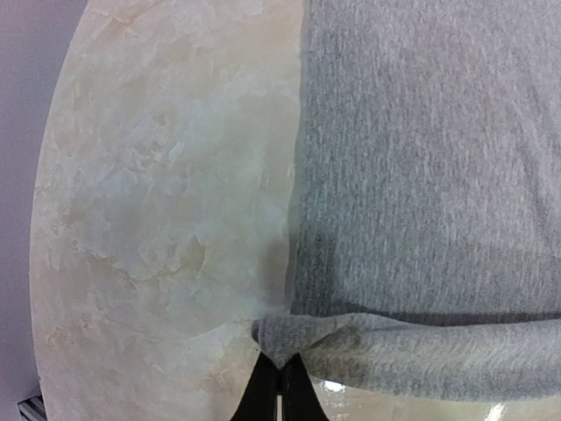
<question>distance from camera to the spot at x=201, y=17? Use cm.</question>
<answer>17.9 cm</answer>
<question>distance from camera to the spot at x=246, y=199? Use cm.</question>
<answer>16.2 cm</answer>
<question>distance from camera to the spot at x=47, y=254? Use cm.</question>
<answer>19.6 cm</answer>
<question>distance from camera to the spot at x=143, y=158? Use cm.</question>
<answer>17.9 cm</answer>
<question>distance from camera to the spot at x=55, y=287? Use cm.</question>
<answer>19.2 cm</answer>
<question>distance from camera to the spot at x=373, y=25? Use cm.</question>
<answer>15.3 cm</answer>
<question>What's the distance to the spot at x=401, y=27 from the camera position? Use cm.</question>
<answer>15.0 cm</answer>
